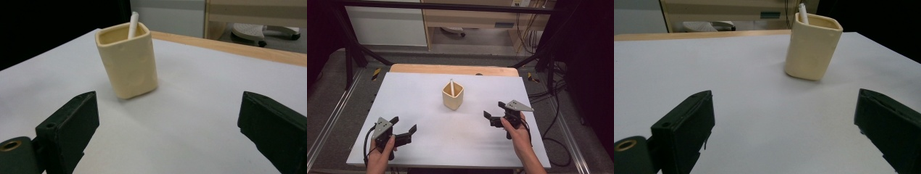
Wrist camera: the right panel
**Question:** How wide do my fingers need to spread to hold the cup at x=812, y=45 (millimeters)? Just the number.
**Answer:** 82

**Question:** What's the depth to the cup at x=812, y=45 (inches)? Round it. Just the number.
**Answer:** 11

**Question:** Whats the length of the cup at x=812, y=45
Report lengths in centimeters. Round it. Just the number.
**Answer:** 13

